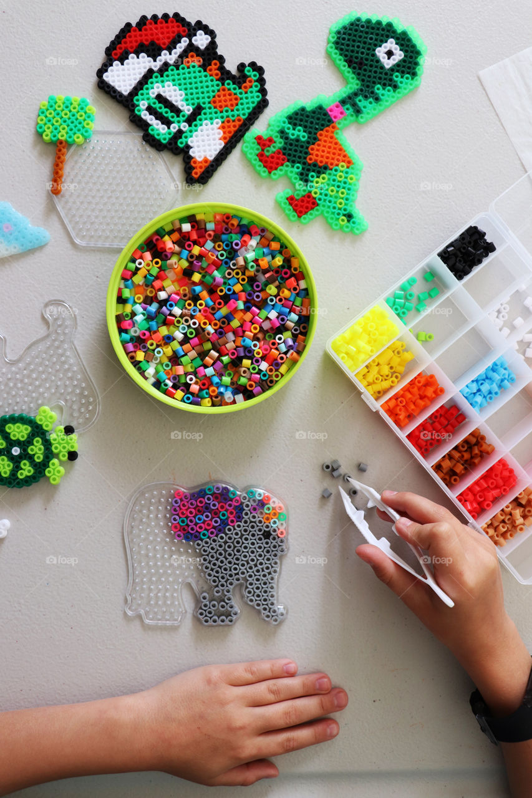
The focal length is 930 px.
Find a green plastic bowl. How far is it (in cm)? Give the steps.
Location: (141, 239)
Edge pixels: (148, 392), (256, 213)
Size in the image = √((256 − 148)² + (392 − 213)²) = 209 px
True size ≈ 12.2 cm
Distance from the camera = focal length × true size ÷ size in the image = 930 × 12.2 ÷ 209 = 54.3 cm
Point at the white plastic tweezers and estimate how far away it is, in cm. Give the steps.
Location: (384, 541)
Edge pixels: (341, 489), (449, 605)
Size in the image = √((449 − 341)² + (605 − 489)²) = 158 px
True size ≈ 9.5 cm
Distance from the camera = focal length × true size ÷ size in the image = 930 × 9.5 ÷ 158 = 55.9 cm
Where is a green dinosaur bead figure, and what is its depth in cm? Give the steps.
Location: (324, 120)
Edge pixels: (286, 214), (395, 20)
Size in the image = √((395 − 286)² + (214 − 20)²) = 223 px
True size ≈ 13.7 cm
Distance from the camera = focal length × true size ÷ size in the image = 930 × 13.7 ÷ 223 = 57.1 cm
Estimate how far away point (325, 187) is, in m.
0.57
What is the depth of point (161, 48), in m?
0.57
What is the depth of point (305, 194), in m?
0.57
